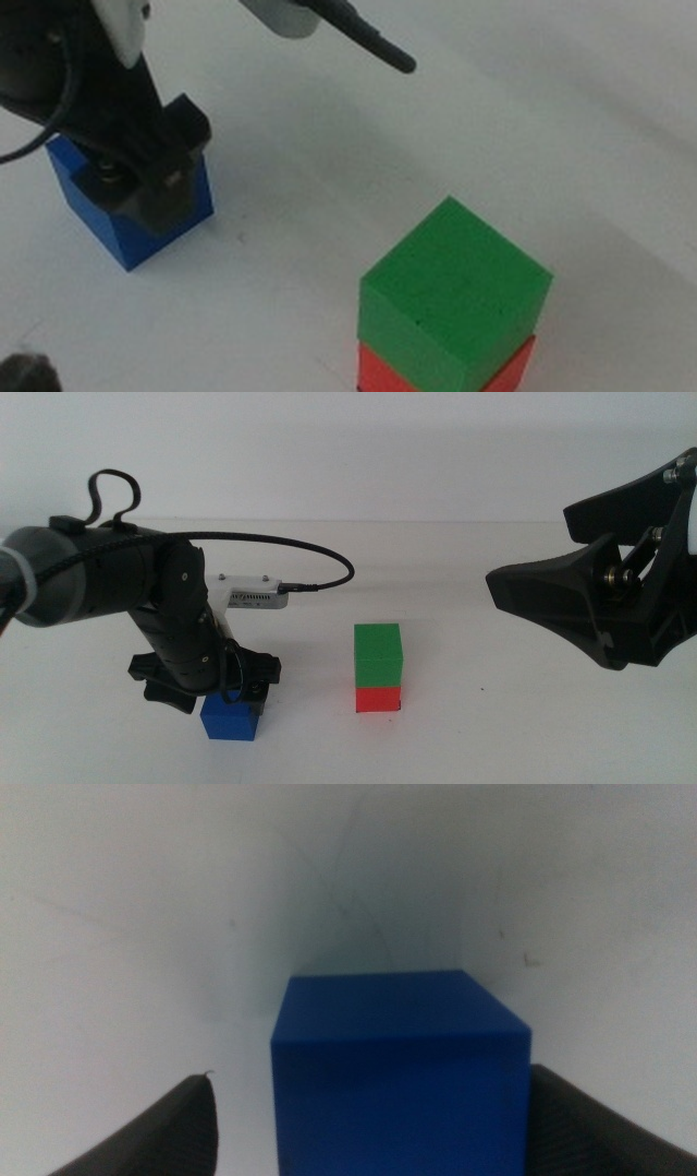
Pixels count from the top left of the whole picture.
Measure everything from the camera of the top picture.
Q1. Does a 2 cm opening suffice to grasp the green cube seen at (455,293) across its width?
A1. No.

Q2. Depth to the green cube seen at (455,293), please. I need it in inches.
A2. 14.9

